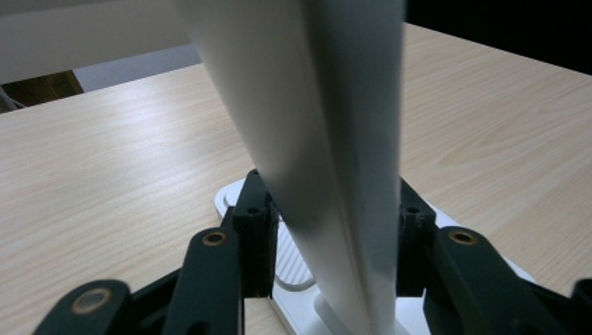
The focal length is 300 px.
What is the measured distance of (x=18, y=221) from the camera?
226 millimetres

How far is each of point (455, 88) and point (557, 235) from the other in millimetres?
209

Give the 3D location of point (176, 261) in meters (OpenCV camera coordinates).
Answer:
(-0.076, 0.060, 0.194)

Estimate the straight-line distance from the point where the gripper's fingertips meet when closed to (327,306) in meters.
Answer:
0.06

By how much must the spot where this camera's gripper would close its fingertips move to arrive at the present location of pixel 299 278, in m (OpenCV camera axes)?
(-0.007, 0.050, 0.045)

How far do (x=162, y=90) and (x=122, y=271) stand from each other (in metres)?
0.26

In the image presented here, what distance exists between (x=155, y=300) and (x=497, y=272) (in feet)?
0.22

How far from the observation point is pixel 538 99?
32.7 centimetres

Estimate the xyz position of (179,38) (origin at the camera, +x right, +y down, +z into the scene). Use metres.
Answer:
(-0.559, -0.626, 1.452)

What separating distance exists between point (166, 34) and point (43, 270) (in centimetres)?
146.8

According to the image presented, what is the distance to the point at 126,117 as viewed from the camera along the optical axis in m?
0.34

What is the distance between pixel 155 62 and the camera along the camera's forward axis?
7.097ft

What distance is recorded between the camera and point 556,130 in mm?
282

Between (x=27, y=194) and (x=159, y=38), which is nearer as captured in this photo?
(x=27, y=194)

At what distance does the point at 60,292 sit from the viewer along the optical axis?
0.18 m

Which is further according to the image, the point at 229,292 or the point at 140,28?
the point at 140,28

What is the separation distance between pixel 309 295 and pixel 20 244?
0.674ft

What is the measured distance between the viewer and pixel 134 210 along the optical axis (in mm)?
229

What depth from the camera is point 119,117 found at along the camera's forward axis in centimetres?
33.6

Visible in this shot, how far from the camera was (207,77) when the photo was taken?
16.04 inches

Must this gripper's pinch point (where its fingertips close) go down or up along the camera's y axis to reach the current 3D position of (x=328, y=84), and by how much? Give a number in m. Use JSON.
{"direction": "up", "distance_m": 0.017}

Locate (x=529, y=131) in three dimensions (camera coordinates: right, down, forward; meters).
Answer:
(0.221, -0.034, 0.283)

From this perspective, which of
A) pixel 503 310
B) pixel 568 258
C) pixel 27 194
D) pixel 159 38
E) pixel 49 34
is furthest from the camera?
pixel 159 38

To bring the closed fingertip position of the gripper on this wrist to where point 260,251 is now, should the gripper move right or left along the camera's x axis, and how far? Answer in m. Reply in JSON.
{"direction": "left", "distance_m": 0.018}

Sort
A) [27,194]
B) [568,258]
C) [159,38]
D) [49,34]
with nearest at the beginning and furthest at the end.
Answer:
[568,258] < [27,194] < [49,34] < [159,38]

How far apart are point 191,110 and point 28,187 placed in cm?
16.1

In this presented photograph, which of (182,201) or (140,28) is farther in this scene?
(140,28)
